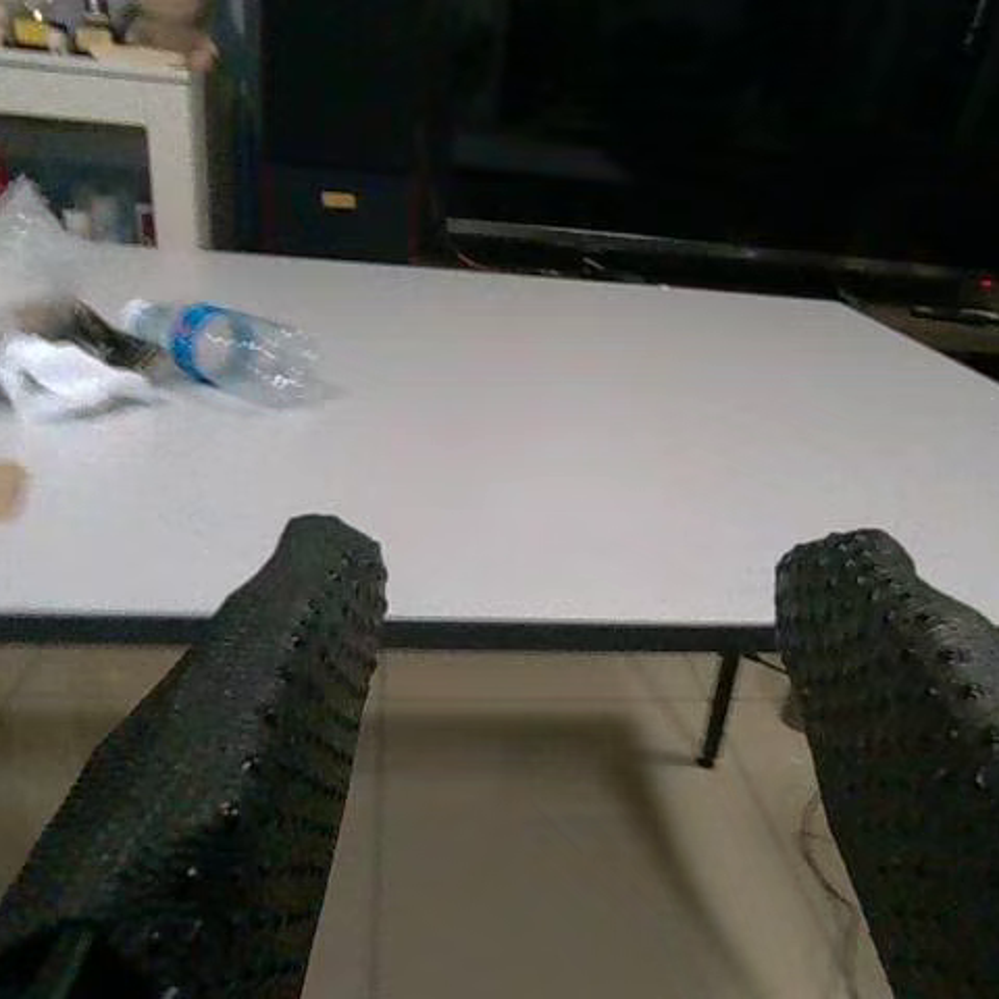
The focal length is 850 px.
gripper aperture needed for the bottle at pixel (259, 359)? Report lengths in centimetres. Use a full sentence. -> In reality, the bottle at pixel (259, 359) is 5.1 cm wide.
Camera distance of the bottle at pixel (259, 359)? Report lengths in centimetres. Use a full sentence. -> From the viewpoint of this photo, the bottle at pixel (259, 359) is 53.2 cm away.
